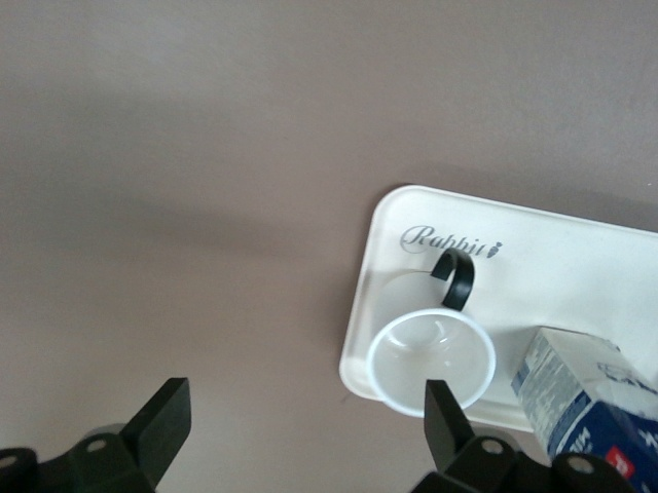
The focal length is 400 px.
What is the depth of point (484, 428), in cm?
41.1
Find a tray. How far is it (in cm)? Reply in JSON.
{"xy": [551, 269], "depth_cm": 35.3}
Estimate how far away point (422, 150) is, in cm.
33.2
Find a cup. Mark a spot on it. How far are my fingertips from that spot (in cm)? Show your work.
Where the fingertips would meet: pixel (307, 401), depth ~ 16.4 cm
Cup: pixel (426, 341), depth ~ 38.6 cm
Ahead = object depth - fingertip depth = 38.6 - 16.4 = 22.2 cm
Right of the fingertips ~ 10.1 cm
Down from the fingertips ~ 2.6 cm
Total distance = sqrt(ahead**2 + right**2 + down**2) = sqrt(22.2**2 + 10.1**2 + 2.6**2) = 24.5 cm
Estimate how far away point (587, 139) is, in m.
0.318
